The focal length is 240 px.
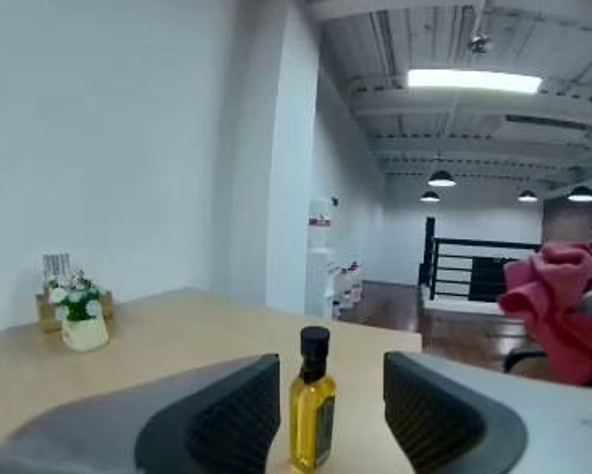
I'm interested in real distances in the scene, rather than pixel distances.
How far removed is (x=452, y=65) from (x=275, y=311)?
3004mm

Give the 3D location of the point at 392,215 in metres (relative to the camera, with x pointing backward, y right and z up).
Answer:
(-4.319, 1.789, 0.389)

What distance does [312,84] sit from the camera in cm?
156.1

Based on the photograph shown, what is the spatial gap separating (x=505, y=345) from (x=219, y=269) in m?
2.479

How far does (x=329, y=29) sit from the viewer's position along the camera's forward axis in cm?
188.6

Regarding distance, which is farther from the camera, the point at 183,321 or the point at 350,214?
the point at 350,214

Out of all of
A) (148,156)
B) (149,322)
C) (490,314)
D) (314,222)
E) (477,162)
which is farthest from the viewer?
(477,162)

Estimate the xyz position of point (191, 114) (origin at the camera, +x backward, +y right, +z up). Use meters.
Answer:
(-1.025, -0.491, 0.563)

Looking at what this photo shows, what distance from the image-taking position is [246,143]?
1.289 metres

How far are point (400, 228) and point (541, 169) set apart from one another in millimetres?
3207

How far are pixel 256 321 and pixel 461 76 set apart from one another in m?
2.233

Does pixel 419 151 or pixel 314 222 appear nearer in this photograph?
pixel 314 222

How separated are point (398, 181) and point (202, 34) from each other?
4068 mm

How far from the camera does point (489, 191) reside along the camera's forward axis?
3.758 m

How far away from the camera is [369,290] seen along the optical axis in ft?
12.005

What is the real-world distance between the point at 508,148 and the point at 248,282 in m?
4.760

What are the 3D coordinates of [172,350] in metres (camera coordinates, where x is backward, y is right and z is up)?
(-0.561, -0.314, -0.284)

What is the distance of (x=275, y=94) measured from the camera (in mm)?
1211

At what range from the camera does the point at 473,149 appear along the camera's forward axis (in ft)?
11.586

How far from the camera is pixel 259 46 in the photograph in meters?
1.246

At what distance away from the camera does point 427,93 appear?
251.4 cm

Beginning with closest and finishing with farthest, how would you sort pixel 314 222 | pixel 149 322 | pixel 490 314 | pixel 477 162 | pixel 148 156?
pixel 149 322, pixel 148 156, pixel 314 222, pixel 490 314, pixel 477 162

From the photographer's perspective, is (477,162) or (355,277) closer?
(355,277)
